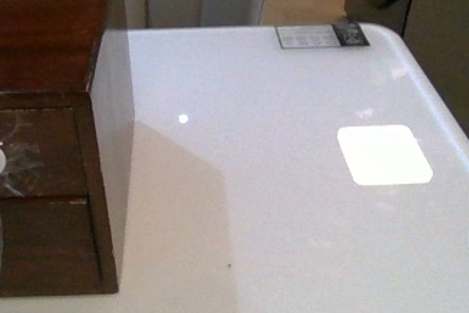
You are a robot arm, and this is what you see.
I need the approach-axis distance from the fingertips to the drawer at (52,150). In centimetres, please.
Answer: 24.5 centimetres
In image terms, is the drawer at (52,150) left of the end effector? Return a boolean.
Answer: true
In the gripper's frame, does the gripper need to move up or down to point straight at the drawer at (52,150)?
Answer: down
